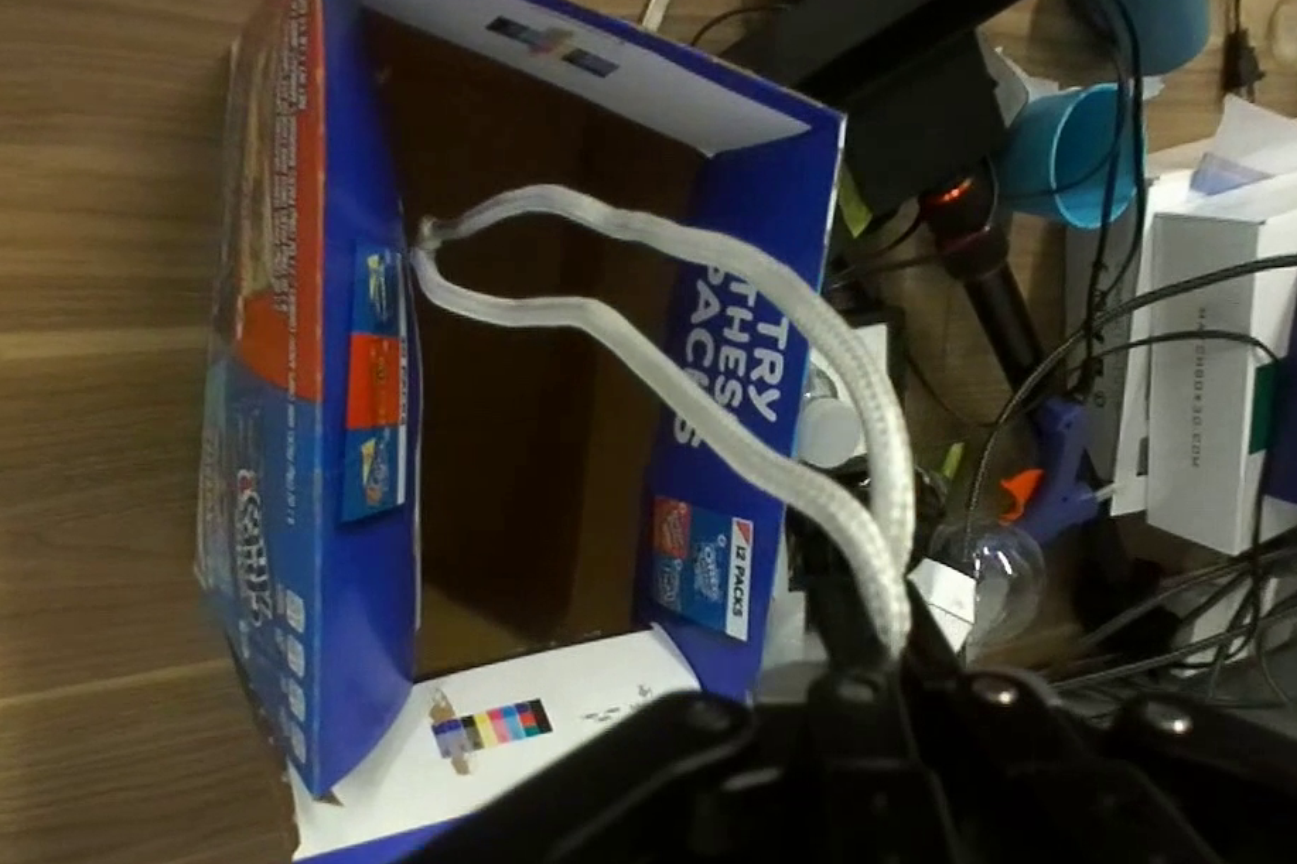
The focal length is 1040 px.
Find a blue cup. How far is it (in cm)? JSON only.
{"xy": [1065, 133], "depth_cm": 57.6}
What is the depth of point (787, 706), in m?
0.133
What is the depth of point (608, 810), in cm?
10.3
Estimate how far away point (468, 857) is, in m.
0.096
